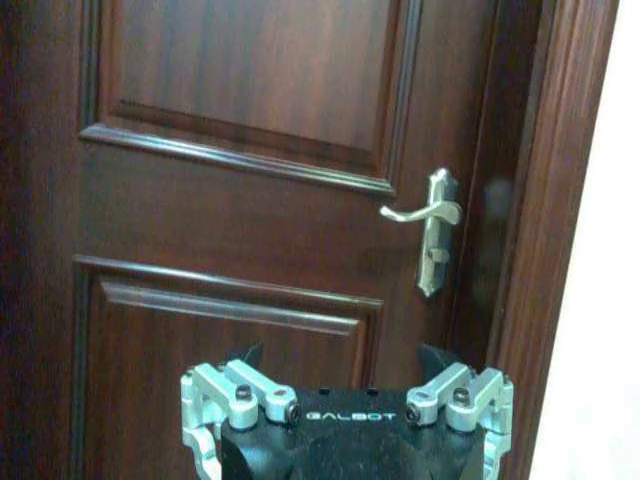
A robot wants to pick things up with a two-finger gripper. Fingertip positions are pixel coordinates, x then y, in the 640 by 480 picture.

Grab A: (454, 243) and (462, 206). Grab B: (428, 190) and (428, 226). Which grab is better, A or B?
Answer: B

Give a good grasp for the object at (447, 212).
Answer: [[413, 227], [415, 195]]

